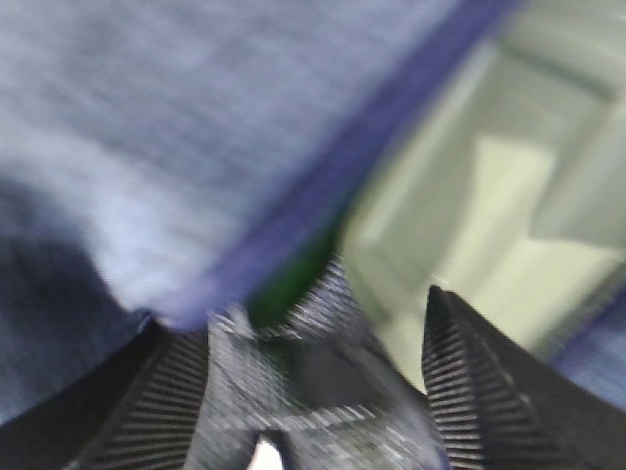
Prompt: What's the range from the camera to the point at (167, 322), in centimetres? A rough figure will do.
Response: Roughly 10 cm

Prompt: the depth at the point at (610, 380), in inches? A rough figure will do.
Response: Roughly 8 in

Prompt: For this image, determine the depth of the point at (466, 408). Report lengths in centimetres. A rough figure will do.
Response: Roughly 9 cm

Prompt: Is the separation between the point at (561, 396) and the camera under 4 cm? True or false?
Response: False

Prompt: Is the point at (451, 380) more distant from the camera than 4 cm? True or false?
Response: True

